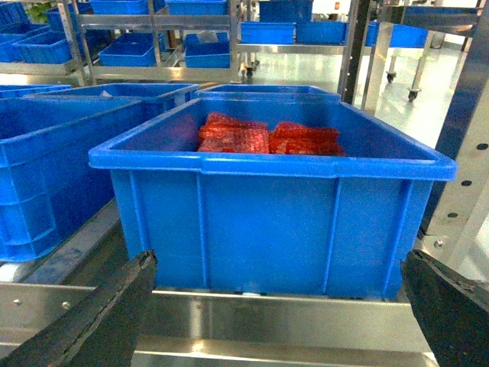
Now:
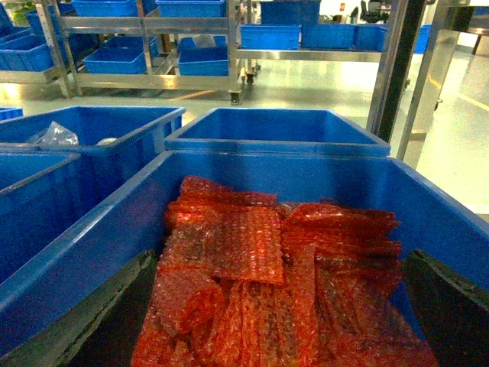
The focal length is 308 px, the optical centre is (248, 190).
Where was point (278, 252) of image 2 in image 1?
[266, 144]
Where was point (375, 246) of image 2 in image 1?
[325, 146]
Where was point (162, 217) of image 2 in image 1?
[195, 136]
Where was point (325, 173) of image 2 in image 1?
[299, 112]
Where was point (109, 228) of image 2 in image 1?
[178, 119]
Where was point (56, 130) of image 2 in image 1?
[106, 96]
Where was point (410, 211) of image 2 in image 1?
[345, 125]
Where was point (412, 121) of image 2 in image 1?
[369, 89]
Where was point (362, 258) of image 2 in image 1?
[316, 152]
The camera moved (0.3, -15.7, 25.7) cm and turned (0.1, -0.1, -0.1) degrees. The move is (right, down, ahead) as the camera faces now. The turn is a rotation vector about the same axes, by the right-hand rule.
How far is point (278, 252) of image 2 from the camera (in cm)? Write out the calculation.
In image 1: (266, 144)
Lens distortion: small
With the camera's turn undone = (266, 144) rotated by (-0.1, 0.1, 0.1) degrees = (267, 145)
Disparity in y = 145 - 252 = -107 px
Pixels from centre = 145 - 190 = -45 px
Depth = (focal length * move down - pixels from centre * move ahead) / disparity = (308 * (-15.7) - (-45) * 25.7) / (-107) = (-4835.6 - (-1156.5)) / (-107) = -3679.1 / (-107) = 34.4 cm
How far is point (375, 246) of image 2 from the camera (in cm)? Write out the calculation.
In image 1: (325, 146)
Lens distortion: small
With the camera's turn undone = (325, 146) rotated by (-0.1, 0.1, 0.1) degrees = (326, 147)
Disparity in y = 147 - 246 = -99 px
Pixels from centre = 147 - 190 = -43 px
Depth = (focal length * move down - pixels from centre * move ahead) / disparity = (308 * (-15.7) - (-43) * 25.7) / (-99) = (-4835.6 - (-1105.1)) / (-99) = -3730.5 / (-99) = 37.7 cm
